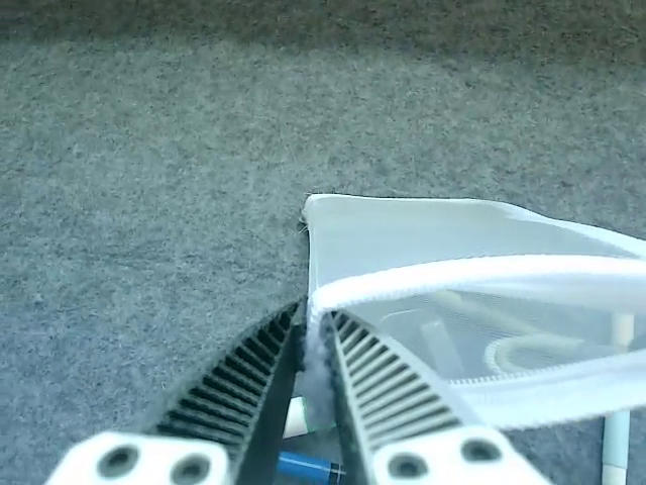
Input: From the camera, how far is the spot at x=198, y=353?
(A) 0.281 meters
(B) 0.157 meters
Output: (A)
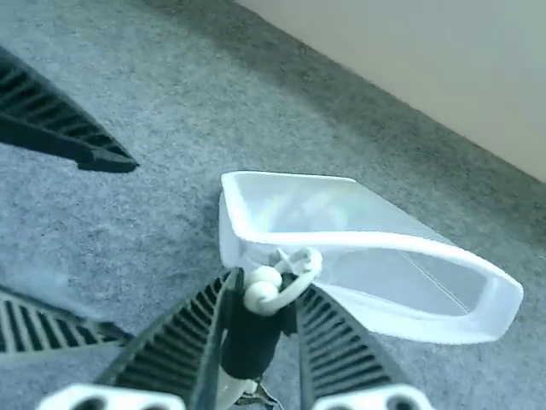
Input: From the camera, how far is the spot at x=5, y=192?
(A) 0.507 meters
(B) 0.900 meters
(C) 0.285 meters
(D) 1.599 meters
Output: (C)
